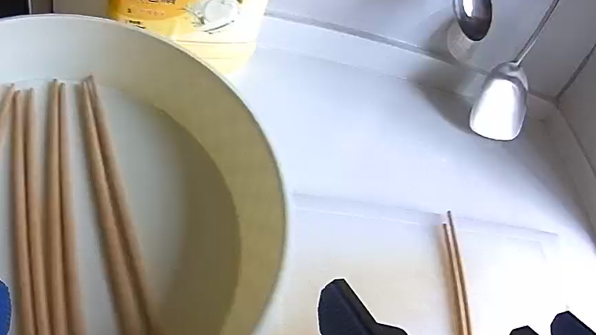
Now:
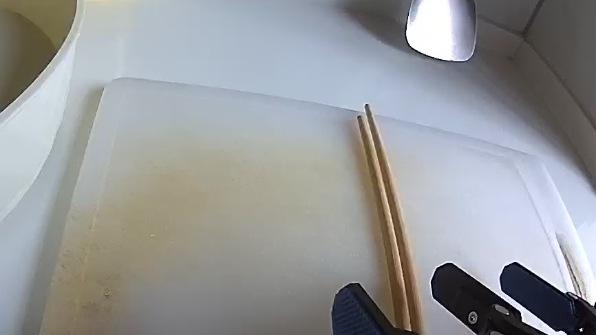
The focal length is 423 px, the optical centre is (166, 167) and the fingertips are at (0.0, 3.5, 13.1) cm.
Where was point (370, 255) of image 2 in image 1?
out of view
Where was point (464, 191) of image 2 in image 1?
[508, 277]
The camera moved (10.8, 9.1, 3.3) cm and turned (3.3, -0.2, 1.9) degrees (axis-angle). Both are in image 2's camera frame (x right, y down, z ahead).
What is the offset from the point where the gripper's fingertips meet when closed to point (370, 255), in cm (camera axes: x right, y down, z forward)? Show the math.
In image 1: out of view, so can't triangulate
Depth by eye ~ 19.6 cm
Right of the camera ~ 10.5 cm
Down from the camera ~ 4.6 cm
Offset = (right, down, depth) - fingertips = (10.5, 4.6, 19.6) - (0.0, 3.5, 13.1) = (10.5, 1.1, 6.5) cm
Between the fingers? no
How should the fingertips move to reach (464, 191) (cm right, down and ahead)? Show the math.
In image 1: (508, 277)
Lens distortion: too large to triangulate
Depth by eye ~ 23.6 cm
Right of the camera ~ 20.3 cm
Down from the camera ~ 1.7 cm
Offset = (right, down, depth) - fingertips = (20.3, 1.7, 23.6) - (0.0, 3.5, 13.1) = (20.3, -1.8, 10.5) cm
Between the fingers? no
